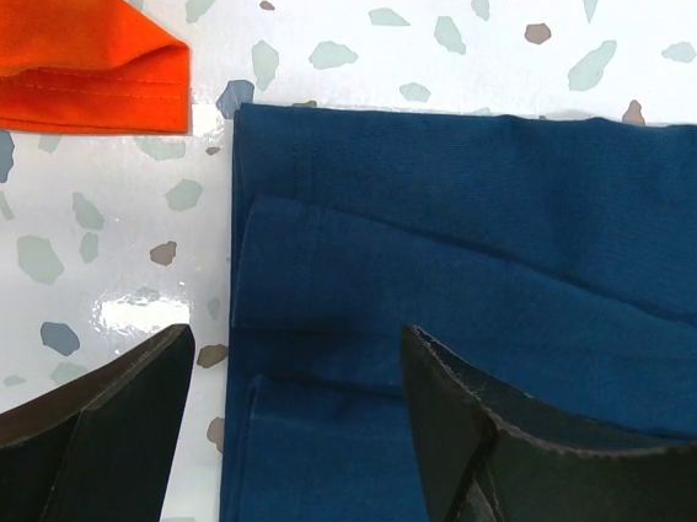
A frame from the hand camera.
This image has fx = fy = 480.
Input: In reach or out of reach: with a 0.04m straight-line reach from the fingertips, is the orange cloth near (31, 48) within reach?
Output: No.
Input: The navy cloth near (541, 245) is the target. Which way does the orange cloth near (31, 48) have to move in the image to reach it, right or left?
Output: Right.
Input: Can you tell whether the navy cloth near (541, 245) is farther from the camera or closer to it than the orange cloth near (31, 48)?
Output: Farther.
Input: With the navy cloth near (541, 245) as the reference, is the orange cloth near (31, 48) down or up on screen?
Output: Up.
